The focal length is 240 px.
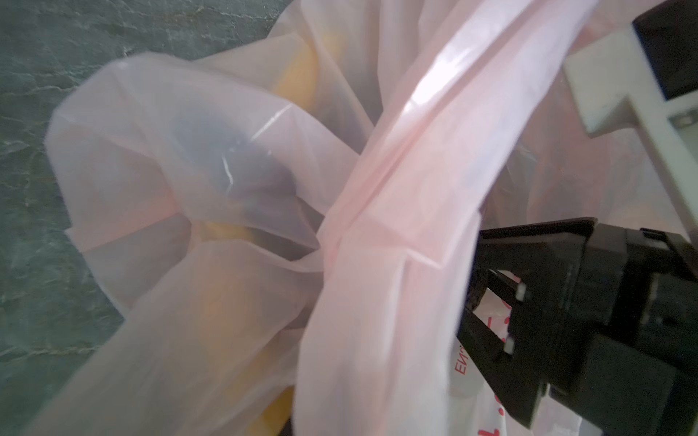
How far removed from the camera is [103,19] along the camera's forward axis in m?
0.124

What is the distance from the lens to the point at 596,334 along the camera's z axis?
0.073m

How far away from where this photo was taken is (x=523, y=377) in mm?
88

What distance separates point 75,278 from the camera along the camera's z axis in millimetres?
104

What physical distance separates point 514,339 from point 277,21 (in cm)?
21.0

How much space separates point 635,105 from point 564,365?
79 millimetres

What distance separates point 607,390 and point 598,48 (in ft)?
0.312

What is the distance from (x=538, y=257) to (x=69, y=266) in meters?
0.184

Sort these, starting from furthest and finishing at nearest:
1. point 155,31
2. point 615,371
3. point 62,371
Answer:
point 155,31 > point 62,371 > point 615,371

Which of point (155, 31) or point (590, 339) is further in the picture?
point (155, 31)

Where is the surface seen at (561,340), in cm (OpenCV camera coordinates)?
(6.8, 4.0, 7.8)

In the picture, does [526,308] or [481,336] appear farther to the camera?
[481,336]

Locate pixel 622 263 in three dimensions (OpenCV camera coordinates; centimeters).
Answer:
(7.8, 1.5, 7.0)

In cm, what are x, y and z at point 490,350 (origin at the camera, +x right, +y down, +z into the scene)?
(5.9, 5.6, 10.3)

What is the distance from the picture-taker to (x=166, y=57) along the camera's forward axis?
13.2cm

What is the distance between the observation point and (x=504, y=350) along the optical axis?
0.095 m

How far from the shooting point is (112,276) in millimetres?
113

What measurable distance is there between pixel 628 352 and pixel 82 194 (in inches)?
8.24

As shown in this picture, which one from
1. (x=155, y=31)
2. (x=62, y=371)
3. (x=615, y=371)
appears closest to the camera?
(x=615, y=371)

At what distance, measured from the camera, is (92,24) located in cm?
12.2

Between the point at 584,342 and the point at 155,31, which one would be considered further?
the point at 155,31

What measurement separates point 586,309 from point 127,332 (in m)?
0.178

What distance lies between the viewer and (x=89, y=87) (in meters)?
0.117
